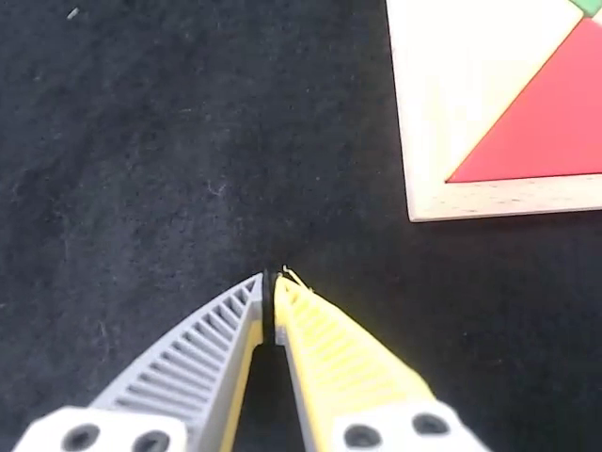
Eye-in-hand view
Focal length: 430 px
From where this photo was taken, how far away is the spot at pixel [354, 88]? A rough figure will do.
~14 centimetres

If I'm looking through this camera, how far away is the spot at pixel [444, 316]? A rough figure will do.
~13 centimetres

From the spot at pixel [548, 257], how far is the spot at pixel [354, 63]? A rough figure will do.
~9 centimetres

What's the depth to the spot at pixel [354, 63]? A rough figure will do.
~14 centimetres

does the camera sit more than 10 centimetres from the spot at pixel [591, 89]
True or false?
true

Along the viewing direction, how far away is the spot at pixel [556, 278]? A rough figure will do.
~13 centimetres

